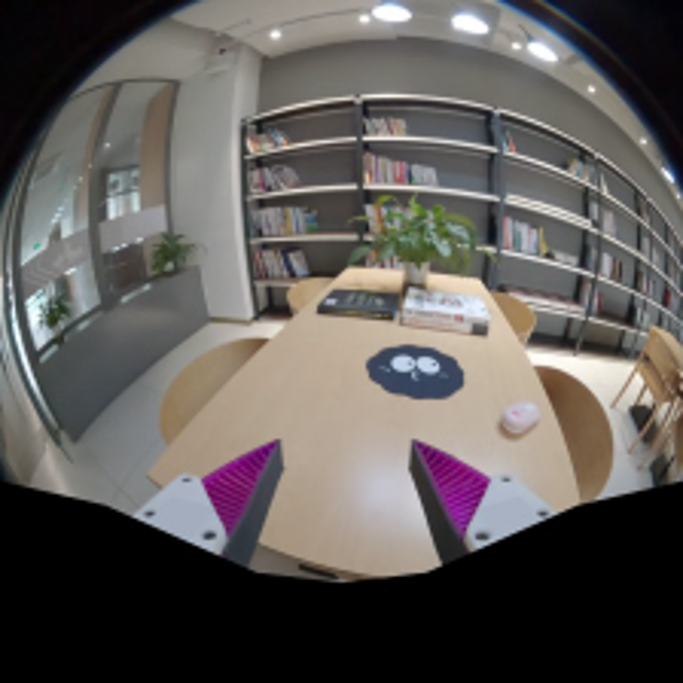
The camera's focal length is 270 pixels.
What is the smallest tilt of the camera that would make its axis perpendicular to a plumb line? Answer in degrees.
29
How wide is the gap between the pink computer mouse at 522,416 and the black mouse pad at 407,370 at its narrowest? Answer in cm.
12.2
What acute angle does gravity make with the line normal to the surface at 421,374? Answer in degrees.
2
